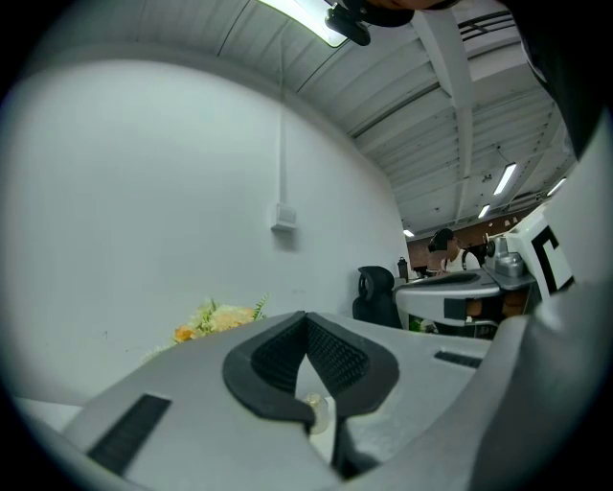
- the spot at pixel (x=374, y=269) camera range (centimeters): 73.4
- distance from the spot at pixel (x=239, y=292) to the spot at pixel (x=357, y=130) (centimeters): 198.9
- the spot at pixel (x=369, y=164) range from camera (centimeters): 146.7
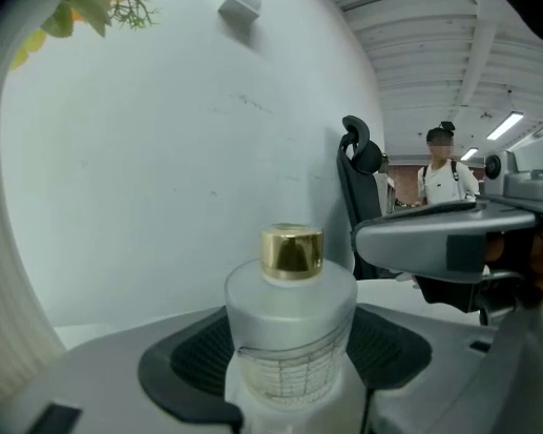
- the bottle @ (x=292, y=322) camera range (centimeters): 5.0
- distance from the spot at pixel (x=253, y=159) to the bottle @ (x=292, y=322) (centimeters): 29.1
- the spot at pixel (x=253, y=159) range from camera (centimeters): 29.6
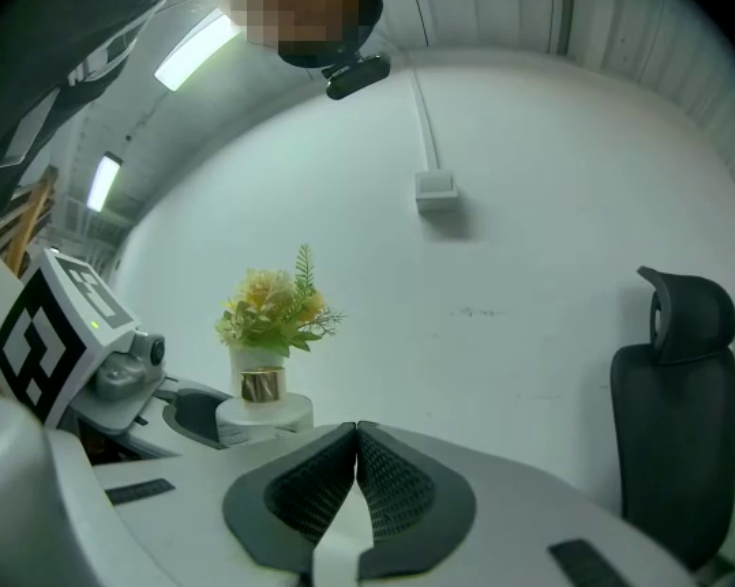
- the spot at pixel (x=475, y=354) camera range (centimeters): 31.8
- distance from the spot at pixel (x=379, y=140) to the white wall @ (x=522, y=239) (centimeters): 46.9
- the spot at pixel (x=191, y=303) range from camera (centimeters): 65.5
